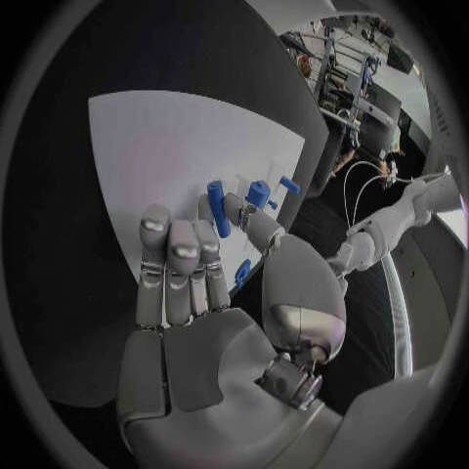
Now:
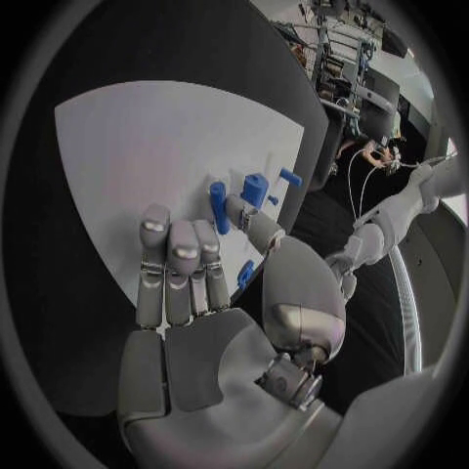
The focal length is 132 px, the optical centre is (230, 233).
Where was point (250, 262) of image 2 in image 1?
[248, 260]
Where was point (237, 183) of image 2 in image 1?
[244, 187]
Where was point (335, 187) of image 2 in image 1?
[332, 195]
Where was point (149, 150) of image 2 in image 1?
[171, 153]
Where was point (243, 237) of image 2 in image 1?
[243, 236]
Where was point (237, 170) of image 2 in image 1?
[244, 176]
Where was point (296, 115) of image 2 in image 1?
[298, 128]
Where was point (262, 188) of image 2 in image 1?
[265, 193]
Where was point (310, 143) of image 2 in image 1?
[309, 153]
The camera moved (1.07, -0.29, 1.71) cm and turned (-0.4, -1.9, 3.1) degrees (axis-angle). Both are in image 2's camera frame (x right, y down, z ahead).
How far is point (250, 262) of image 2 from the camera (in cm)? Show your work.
Same point in image 1: (248, 260)
Lens distortion: too large to triangulate
Depth by eye: about 35.6 cm
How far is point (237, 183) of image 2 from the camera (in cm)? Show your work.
Same point in image 1: (244, 187)
Lens distortion: too large to triangulate
Depth by eye: about 16.5 cm
